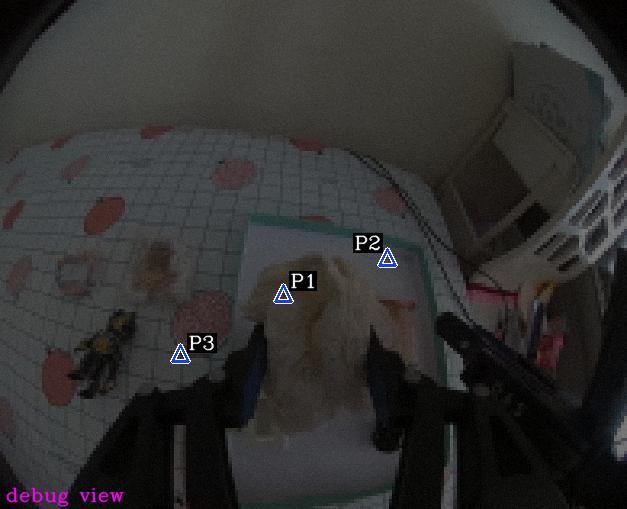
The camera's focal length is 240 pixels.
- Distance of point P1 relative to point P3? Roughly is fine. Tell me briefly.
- distance from point P3 to point P1 is roughly 16 centimeters
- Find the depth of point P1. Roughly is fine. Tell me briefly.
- The camera is separated from point P1 by 11 centimeters.
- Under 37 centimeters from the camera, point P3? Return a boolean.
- True
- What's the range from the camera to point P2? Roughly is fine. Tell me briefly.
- The distance from the camera to point P2 is 33 centimeters.
